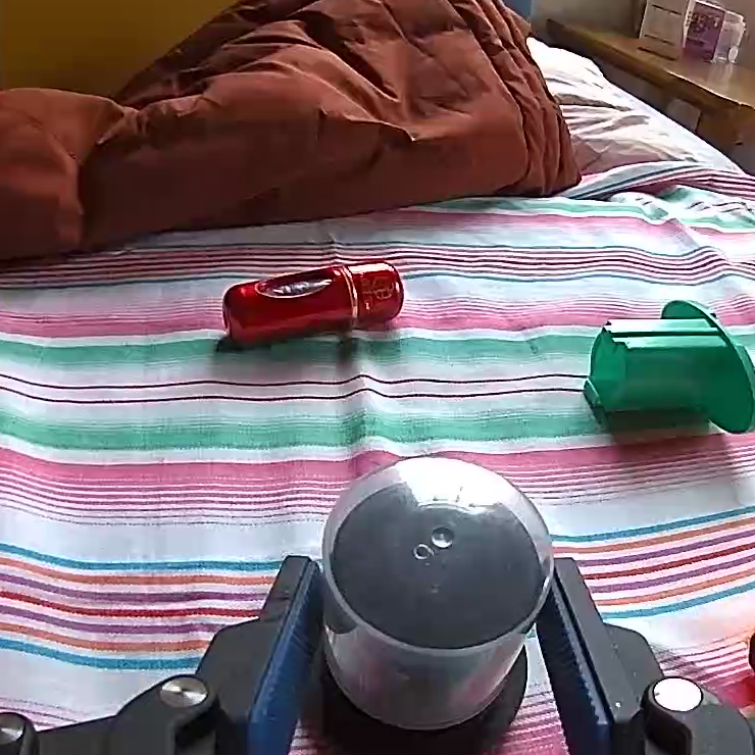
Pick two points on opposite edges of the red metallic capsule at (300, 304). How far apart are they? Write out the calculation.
Real size ~ 7.2 cm
Edge pixels: (223, 317), (402, 287)
Size in pixels = sqrt((402 - 223)**2 + (317 - 287)**2) = 181 px
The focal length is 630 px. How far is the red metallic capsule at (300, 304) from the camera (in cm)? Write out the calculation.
Depth = focal length * real size / size in pixels = 630 * 7.2 / 181 = 25.1 cm
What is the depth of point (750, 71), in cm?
106.9
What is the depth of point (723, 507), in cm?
21.4
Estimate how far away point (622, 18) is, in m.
1.092
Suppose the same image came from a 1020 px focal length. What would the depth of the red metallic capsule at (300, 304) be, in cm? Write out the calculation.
Depth = focal length * real size / size in pixels = 1020 * 7.2 / 181 = 40.6 cm
